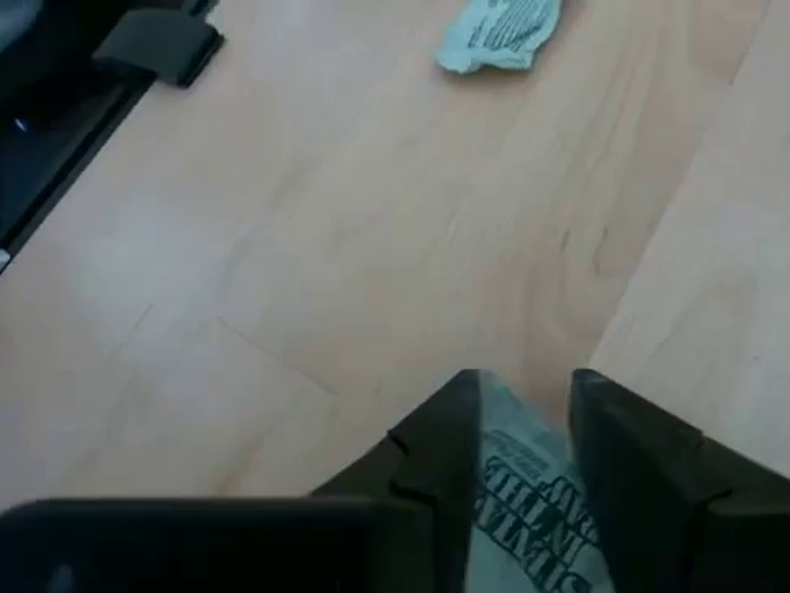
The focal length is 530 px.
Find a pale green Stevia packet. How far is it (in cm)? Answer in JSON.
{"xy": [497, 32], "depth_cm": 11.1}
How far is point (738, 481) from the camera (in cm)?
6.1
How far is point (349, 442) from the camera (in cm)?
9.2
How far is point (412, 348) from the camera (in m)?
0.095
